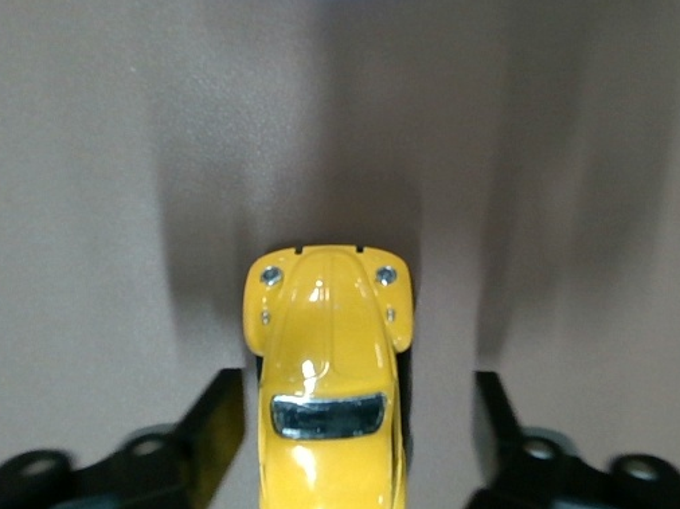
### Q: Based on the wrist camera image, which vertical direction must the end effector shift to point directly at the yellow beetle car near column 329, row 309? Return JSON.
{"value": "up"}

